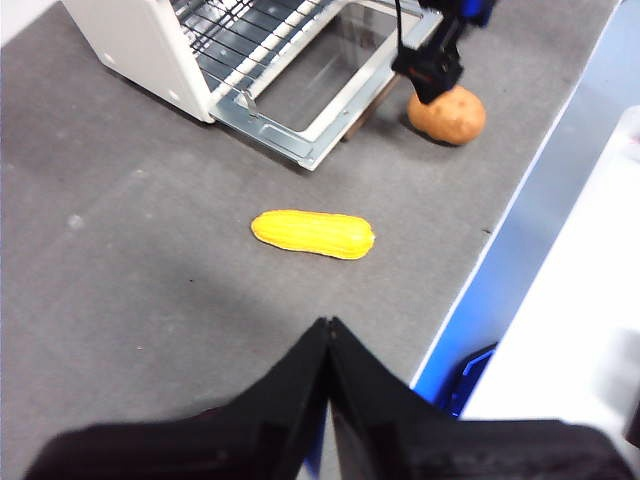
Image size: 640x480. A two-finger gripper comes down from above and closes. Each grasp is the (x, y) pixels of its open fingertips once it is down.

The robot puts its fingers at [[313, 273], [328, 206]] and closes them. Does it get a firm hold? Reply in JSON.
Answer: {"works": true}

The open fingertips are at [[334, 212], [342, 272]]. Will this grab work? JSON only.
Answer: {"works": true}

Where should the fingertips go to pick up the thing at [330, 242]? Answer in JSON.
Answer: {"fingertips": [[305, 268], [320, 208]]}

